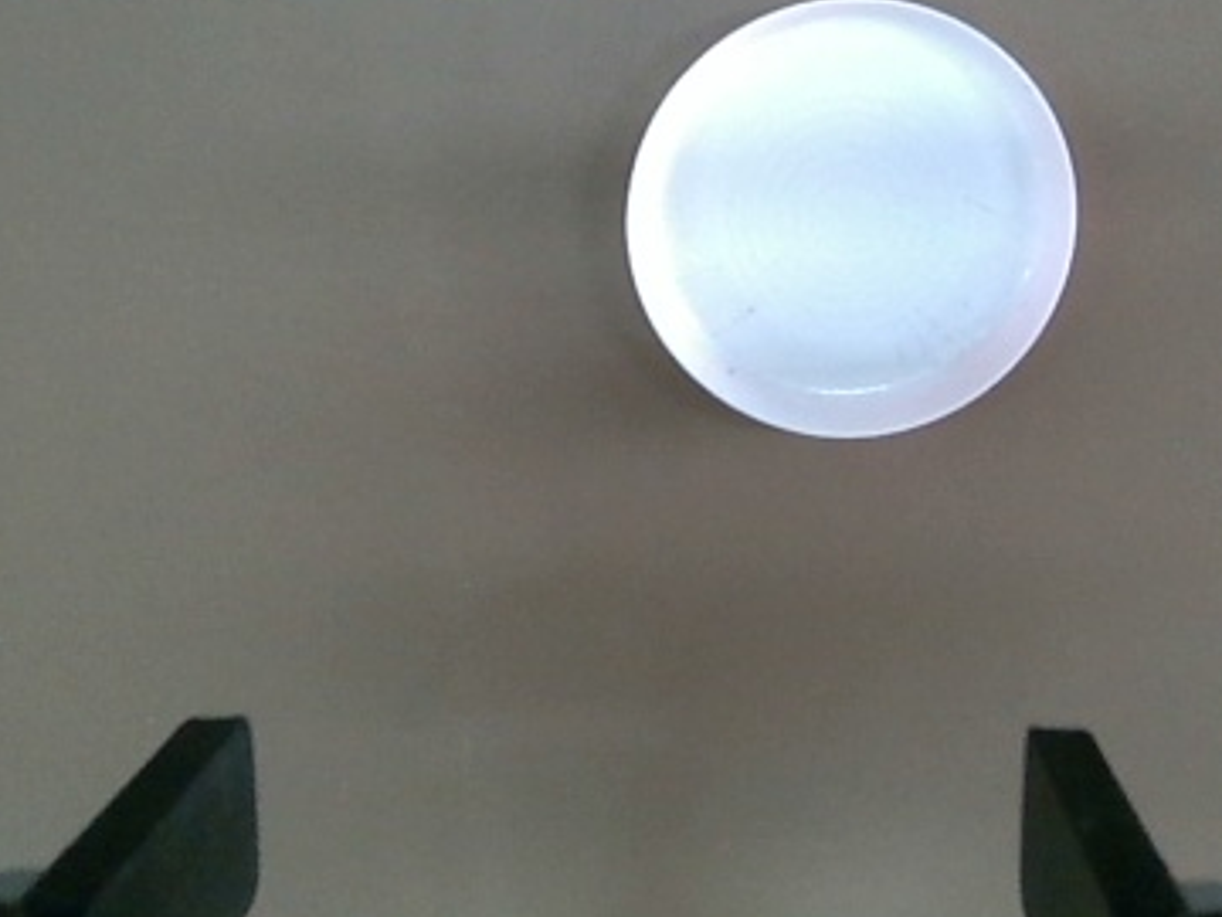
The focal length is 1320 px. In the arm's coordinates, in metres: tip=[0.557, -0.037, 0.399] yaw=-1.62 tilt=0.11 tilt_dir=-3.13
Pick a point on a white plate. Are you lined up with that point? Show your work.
White plate: at (853, 212)
Where the gripper would land: (695, 210)
Error right in the picture ~ 0.066 m
Error up in the picture ~ -0.002 m
Picture right, in the arm's axes = (cos(yaw), sin(yaw)) = (cos(-1.62), sin(-1.62)) = (-0.049, -0.999)
Picture up, in the arm's axes = (-sin(yaw), cos(yaw)) = (0.999, -0.049)
Move = error right * picture right + error up * picture up = 0.066 * (-0.049, -0.999) + (-0.002) * (0.999, -0.049) = (-0.005, -0.066) m
Target = tip + move = (0.557, -0.037) + (-0.005, -0.066) = (0.552, -0.103) m
Length of the move = sqrt((-0.005)**2 + (-0.066)**2) = 0.066 m
Lined up (within 0.02 m)? 0.066 >= 0.02, so no
